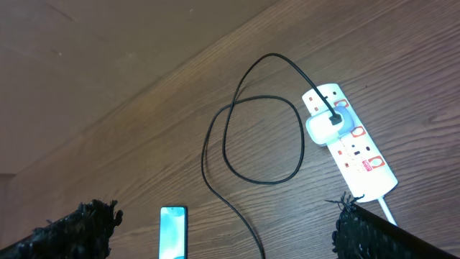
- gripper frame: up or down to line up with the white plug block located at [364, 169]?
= down
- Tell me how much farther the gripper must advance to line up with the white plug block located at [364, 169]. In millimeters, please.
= 231
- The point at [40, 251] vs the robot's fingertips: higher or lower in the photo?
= lower
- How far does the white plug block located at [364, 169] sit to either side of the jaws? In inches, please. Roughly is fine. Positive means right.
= +8
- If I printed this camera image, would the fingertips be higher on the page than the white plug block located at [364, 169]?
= no
